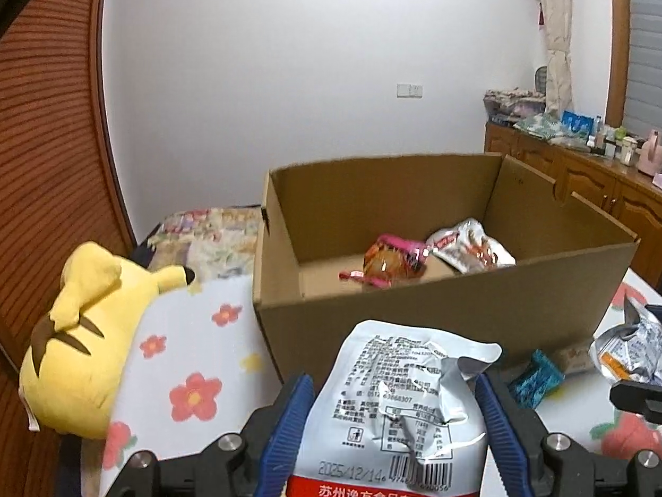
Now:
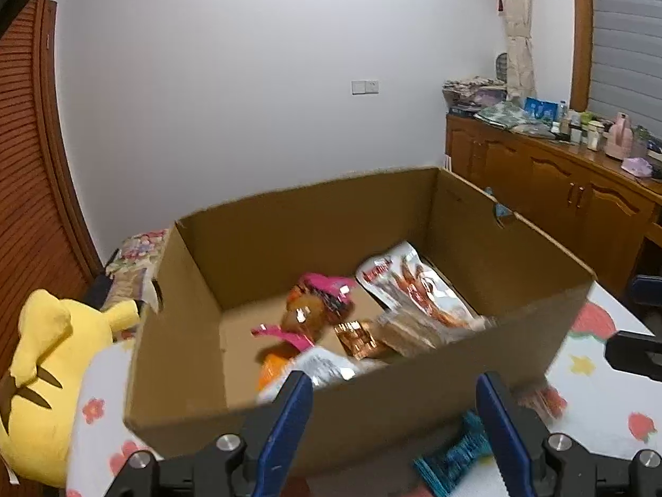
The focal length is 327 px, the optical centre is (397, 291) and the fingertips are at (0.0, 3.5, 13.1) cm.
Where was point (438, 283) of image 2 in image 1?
[501, 254]
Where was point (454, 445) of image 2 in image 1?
[526, 378]
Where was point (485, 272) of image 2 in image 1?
[541, 245]
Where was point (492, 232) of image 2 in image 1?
[549, 209]
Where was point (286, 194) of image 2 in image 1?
[373, 161]
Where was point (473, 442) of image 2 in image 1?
[542, 378]
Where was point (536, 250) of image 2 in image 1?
[588, 223]
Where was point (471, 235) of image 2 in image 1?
[530, 214]
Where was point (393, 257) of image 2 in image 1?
[461, 229]
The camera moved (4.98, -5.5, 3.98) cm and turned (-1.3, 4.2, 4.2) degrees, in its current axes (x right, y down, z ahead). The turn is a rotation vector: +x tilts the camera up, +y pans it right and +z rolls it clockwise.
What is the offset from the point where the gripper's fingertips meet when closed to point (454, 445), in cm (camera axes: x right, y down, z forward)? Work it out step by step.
Same point in image 1: (526, 378)
Lens distortion: too large to triangulate
Estimated depth ≈ 22.1 cm
Right of the camera ≈ 4.3 cm
Down from the camera ≈ 11.4 cm
Offset = (right, down, depth) - fingertips = (4.3, 11.4, 22.1) - (0.0, 3.5, 13.1) = (4.3, 7.9, 9.0) cm
Between the fingers? no
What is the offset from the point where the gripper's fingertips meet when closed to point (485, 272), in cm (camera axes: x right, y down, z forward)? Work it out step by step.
Same point in image 1: (541, 245)
Lens distortion: too large to triangulate
Estimated depth ≈ 32.0 cm
Right of the camera ≈ 8.9 cm
Down from the camera ≈ -1.9 cm
Offset = (right, down, depth) - fingertips = (8.9, -1.9, 32.0) - (0.0, 3.5, 13.1) = (8.9, -5.4, 18.9) cm
Between the fingers? no
